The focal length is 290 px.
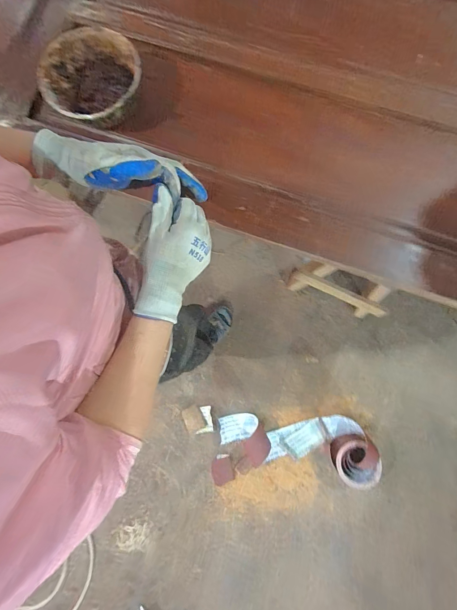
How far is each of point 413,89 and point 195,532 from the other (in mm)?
1663

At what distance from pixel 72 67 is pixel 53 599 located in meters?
1.858

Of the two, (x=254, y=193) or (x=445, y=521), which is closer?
(x=254, y=193)

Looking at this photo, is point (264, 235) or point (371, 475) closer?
point (264, 235)

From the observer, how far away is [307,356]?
1.325 metres

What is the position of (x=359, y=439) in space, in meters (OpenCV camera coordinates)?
(0.534, 0.540, 1.171)

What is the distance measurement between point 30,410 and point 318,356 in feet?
4.184

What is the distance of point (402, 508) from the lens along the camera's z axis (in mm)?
1174

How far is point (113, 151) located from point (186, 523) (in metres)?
1.430

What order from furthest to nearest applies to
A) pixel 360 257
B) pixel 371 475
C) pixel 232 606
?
pixel 232 606 → pixel 371 475 → pixel 360 257

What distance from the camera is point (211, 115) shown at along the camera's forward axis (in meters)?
0.705

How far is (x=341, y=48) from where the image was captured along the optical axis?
0.680 metres

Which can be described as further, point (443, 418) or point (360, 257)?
point (443, 418)

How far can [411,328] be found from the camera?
1288mm

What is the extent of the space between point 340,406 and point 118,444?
1.170m

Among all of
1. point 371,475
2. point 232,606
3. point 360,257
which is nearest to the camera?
point 360,257

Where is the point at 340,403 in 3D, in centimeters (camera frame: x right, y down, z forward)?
(49.8, 43.2, 127.5)

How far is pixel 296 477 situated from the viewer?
1246mm

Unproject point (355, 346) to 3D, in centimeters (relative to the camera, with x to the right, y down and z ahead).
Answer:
(58.2, 18.9, 131.5)

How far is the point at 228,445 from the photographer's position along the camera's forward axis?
4.222ft

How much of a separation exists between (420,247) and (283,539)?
1287mm

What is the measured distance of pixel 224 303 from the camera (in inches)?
54.32

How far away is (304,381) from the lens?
4.286ft
